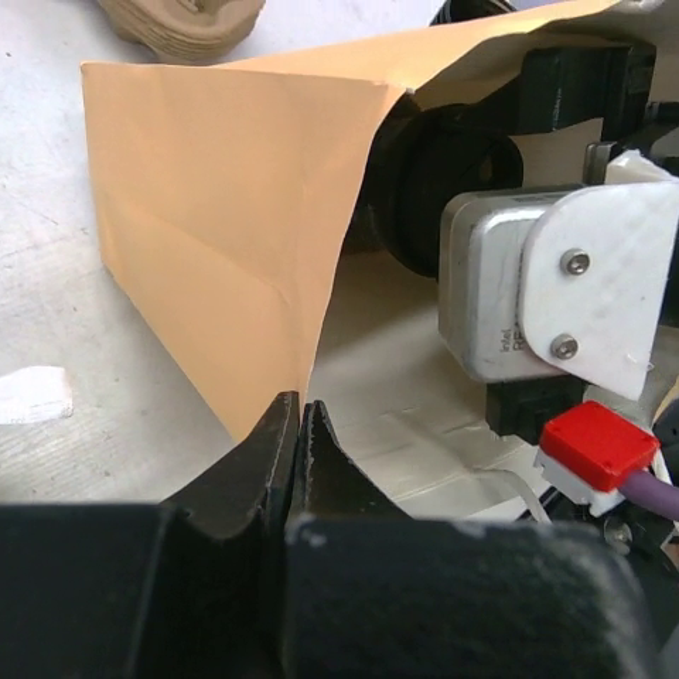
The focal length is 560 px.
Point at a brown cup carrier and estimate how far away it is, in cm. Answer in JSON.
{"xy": [183, 28], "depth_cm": 36.1}
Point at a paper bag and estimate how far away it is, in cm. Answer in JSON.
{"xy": [227, 169], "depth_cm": 14.8}
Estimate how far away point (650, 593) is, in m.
0.43
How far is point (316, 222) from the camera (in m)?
0.12
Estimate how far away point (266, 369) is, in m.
0.15
